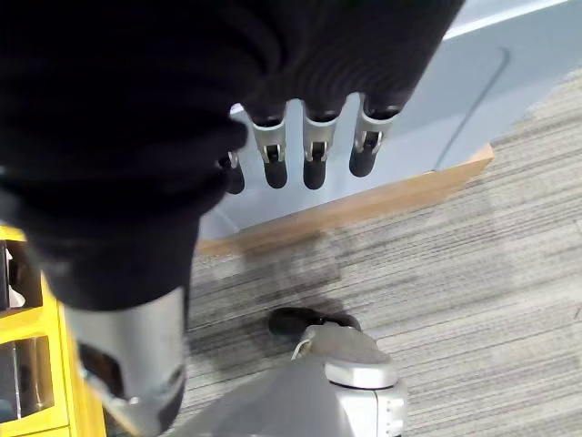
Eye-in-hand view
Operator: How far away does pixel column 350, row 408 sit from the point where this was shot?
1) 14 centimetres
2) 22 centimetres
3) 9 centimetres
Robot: 2) 22 centimetres
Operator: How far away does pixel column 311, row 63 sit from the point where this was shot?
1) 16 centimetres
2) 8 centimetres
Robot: 2) 8 centimetres
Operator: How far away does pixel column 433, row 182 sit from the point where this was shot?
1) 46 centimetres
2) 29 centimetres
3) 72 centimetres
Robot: 1) 46 centimetres
